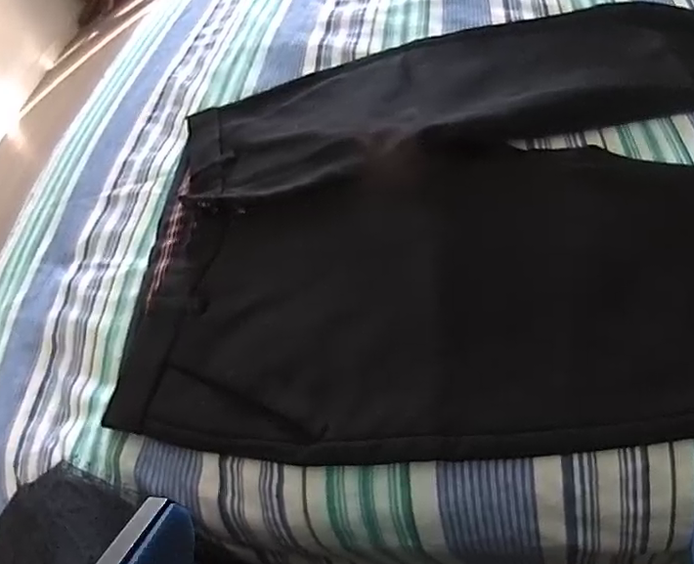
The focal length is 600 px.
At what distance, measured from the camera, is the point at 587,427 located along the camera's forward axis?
0.963ft

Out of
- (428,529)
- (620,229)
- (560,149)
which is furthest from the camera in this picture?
(560,149)

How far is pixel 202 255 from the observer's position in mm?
467

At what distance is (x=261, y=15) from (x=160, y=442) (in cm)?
58.7

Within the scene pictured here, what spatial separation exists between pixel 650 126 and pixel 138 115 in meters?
0.557

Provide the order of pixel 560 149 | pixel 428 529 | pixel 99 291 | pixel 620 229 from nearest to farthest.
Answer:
pixel 428 529 < pixel 620 229 < pixel 560 149 < pixel 99 291

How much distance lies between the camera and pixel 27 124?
1.962 meters

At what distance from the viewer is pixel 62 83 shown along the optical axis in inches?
81.03

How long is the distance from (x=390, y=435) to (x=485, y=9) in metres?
0.491

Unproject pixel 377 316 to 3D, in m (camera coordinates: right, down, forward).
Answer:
(0.019, 0.021, 0.376)

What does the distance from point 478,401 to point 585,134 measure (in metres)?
0.247

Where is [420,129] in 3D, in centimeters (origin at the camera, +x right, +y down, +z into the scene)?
(5.3, -11.5, 44.3)

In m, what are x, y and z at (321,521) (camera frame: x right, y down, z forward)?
(-0.018, 0.137, 0.330)

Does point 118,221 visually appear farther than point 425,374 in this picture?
Yes

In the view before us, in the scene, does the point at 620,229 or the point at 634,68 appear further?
the point at 634,68

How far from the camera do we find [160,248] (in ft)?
1.639

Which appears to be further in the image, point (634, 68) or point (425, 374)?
point (634, 68)

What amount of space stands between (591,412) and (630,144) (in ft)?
0.770

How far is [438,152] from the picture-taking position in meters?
0.444

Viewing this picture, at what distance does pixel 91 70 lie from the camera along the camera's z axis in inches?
79.01

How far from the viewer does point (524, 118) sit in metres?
0.445

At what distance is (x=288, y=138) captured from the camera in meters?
0.520

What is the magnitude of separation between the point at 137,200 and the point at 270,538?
360 millimetres
